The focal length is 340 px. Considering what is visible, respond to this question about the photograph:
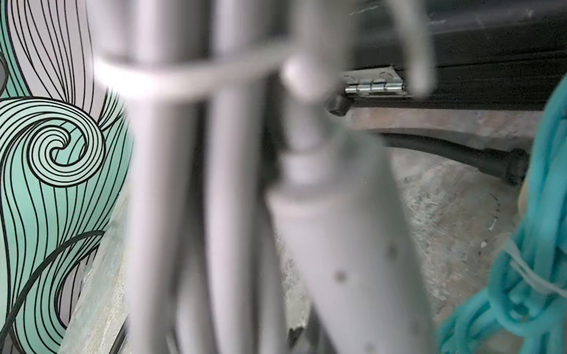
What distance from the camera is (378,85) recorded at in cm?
15.8

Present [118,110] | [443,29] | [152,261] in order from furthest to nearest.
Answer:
[118,110] > [443,29] > [152,261]

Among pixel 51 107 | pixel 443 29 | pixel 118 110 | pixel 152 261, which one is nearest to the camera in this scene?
pixel 152 261

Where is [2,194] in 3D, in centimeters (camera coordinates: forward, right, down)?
(44.7, -38.3, 2.2)

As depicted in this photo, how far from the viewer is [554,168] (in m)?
0.09

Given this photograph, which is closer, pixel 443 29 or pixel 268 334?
pixel 268 334

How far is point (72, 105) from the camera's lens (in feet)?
1.67

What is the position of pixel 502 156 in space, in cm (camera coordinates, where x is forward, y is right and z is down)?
(13.3, 8.2, -0.8)

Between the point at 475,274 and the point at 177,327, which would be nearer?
the point at 177,327

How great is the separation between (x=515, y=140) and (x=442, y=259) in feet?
0.17

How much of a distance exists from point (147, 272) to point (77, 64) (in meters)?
0.59

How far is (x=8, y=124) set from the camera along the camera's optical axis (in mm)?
451

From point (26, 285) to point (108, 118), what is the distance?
25.4cm

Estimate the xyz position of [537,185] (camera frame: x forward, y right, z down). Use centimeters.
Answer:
(9.5, 6.7, 0.2)

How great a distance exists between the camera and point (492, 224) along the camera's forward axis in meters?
0.14

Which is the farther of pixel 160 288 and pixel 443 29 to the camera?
pixel 443 29

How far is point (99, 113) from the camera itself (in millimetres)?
537

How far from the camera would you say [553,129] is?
0.295 feet

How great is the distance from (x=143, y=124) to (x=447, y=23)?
4.32 inches

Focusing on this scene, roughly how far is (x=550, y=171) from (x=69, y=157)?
575 millimetres

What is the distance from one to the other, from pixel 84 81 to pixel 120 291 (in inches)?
13.61

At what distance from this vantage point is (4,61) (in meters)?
0.45

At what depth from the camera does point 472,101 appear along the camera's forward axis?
143 millimetres
